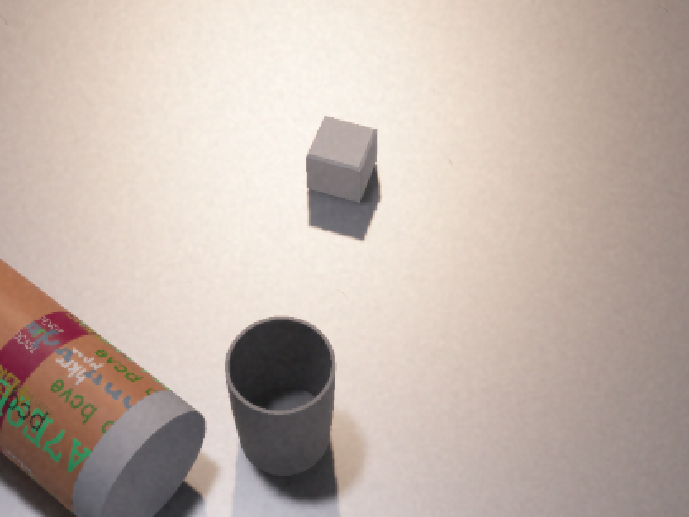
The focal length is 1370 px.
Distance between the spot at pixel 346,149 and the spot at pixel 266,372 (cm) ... 12.3cm
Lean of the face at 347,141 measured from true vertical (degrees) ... 90 degrees
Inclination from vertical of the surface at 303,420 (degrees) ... 1 degree
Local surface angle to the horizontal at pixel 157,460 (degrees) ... 90 degrees
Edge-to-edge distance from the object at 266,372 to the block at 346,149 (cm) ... 10.7cm
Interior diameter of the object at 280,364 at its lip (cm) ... 4.2cm
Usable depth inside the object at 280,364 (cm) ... 5.3cm
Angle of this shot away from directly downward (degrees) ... 34 degrees
